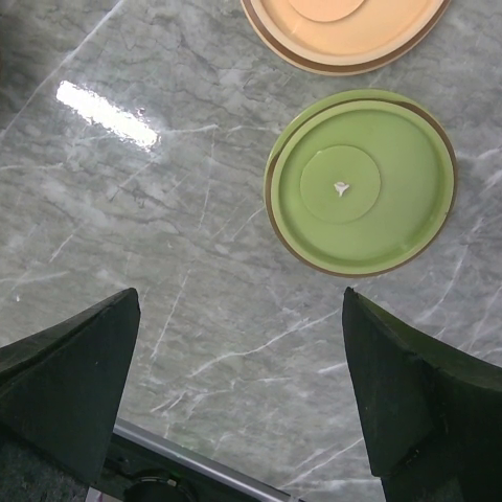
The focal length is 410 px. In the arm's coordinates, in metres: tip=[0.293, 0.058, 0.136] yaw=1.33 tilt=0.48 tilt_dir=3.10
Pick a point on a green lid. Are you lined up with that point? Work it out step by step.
Green lid: pixel (360, 178)
Spot straight below the gripper: (264, 205)
Gap right in the image: about 0.056 m
Gap up in the image: about 0.018 m
Image right, in the arm's axes = (cos(yaw), sin(yaw)) = (cos(1.33), sin(1.33)) = (0.238, 0.971)
Image up, in the arm's axes = (-sin(yaw), cos(yaw)) = (-0.971, 0.238)
Move = gap right * image right + gap up * image up = 0.056 * (0.238, 0.971) + 0.018 * (-0.971, 0.238) = (-0.004, 0.059) m
Goal = tip + move = (0.293, 0.058) + (-0.004, 0.059) = (0.289, 0.117) m
Length of the move = sqrt((-0.004)^2 + 0.059^2) = 0.059 m
Lined up (within 0.02 m)? 0.059 >= 0.02, so no
